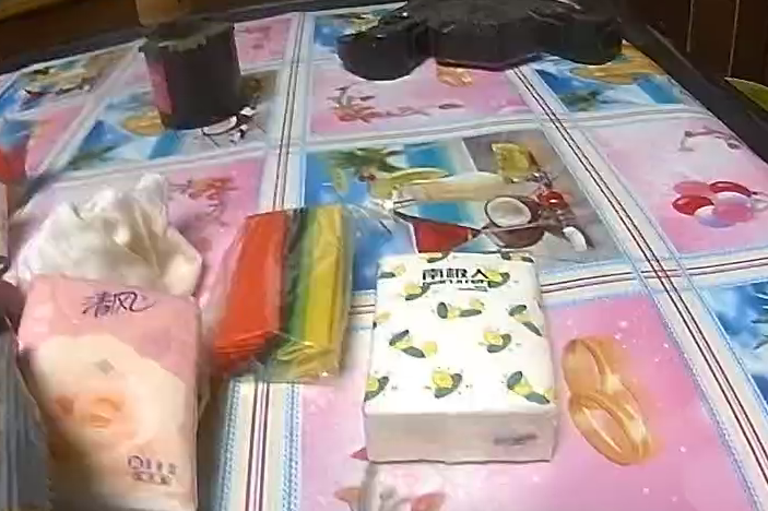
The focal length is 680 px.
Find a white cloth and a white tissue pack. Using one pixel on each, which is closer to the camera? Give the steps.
White cloth: at (115, 238), depth ≈ 23.1 cm
White tissue pack: at (460, 370), depth ≈ 18.0 cm
Compare the depths: 18.0 < 23.1
Answer: white tissue pack
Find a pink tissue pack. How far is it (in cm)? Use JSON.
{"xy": [108, 356], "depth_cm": 18.2}
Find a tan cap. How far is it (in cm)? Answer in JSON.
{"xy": [163, 1], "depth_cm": 34.2}
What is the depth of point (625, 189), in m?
0.285
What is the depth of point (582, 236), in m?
0.260
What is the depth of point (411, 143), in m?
0.340
